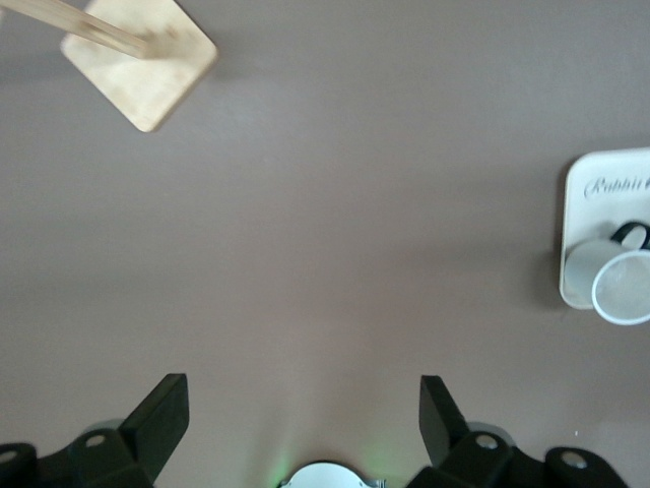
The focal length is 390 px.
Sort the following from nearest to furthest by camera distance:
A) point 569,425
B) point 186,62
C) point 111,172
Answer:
point 186,62 < point 111,172 < point 569,425

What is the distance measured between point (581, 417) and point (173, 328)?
0.678 m

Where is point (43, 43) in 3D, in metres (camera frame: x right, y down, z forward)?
(-0.400, -0.287, 0.548)

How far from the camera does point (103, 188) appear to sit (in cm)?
59.5

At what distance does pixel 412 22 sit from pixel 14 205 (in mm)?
652

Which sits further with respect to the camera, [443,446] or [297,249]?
[297,249]

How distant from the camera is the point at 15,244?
2.067ft

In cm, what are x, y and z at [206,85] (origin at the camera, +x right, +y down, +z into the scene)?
(-16.9, -22.6, 54.5)

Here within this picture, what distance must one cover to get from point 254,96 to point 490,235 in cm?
38.7

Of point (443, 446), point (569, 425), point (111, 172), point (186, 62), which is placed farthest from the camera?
point (569, 425)

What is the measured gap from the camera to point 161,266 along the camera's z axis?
2.032 feet

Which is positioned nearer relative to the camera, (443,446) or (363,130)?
(443,446)

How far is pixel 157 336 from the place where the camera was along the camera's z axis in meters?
0.652

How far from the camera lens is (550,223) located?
21.87 inches

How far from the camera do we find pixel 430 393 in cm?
13.5

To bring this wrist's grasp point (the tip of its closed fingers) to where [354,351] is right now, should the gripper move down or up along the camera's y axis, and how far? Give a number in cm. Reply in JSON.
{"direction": "down", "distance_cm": 10.2}

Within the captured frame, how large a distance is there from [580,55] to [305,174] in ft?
1.272

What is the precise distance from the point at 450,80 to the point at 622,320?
1.241 feet

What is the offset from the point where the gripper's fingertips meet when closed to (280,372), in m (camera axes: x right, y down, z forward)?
(-0.068, 0.143, 0.486)

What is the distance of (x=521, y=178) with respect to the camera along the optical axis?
0.543 metres

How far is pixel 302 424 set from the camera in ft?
2.208

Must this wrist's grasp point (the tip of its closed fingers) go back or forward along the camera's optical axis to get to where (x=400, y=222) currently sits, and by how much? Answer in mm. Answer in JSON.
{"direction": "forward", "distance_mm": 407}

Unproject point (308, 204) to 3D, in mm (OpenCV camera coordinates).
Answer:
(-29, -63, 576)

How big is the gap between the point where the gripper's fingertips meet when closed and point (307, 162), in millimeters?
438

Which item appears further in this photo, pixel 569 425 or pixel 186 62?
pixel 569 425

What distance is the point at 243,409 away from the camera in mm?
675

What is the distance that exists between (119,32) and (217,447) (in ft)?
2.160
